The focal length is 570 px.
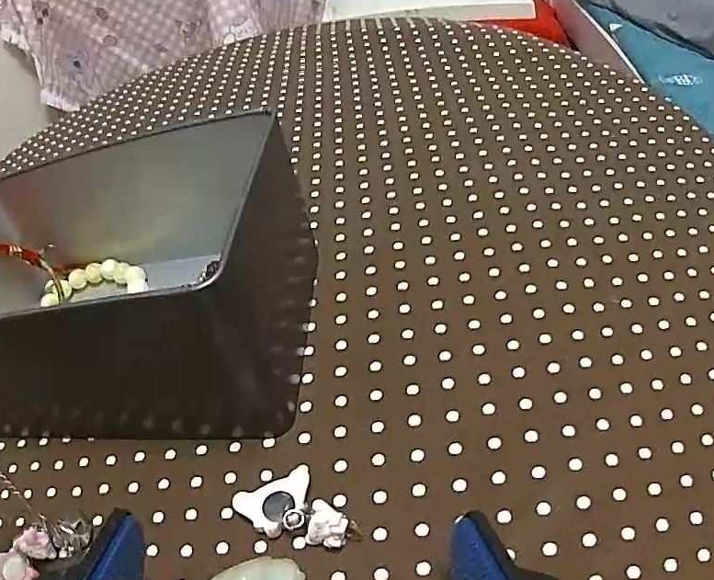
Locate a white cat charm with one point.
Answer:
(275,504)

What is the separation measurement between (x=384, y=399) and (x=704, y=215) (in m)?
0.169

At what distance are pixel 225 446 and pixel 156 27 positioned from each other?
41.57 inches

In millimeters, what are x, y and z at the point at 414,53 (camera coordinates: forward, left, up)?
(369, -42, 164)

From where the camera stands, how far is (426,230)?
23.6 centimetres

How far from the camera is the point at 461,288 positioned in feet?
0.688

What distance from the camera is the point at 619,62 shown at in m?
1.055

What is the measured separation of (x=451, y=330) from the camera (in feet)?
0.642

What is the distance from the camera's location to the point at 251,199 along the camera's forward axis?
15.7cm

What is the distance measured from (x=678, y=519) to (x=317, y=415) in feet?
0.388

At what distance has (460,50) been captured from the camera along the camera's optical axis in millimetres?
360

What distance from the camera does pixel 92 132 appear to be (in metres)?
0.389

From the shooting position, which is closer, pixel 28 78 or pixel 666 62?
pixel 666 62

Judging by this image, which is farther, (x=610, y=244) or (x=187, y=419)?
(x=610, y=244)

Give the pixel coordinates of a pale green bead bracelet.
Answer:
(96, 278)

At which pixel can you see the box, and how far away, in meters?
(114,384), 0.159 meters

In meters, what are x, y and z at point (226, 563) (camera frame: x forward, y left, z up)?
(0.147, 0.037, -0.078)

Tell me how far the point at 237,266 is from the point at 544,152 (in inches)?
7.31

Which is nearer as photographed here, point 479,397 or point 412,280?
point 479,397

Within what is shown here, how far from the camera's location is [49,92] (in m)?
1.038

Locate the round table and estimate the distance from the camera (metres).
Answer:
(527, 292), 0.204 metres
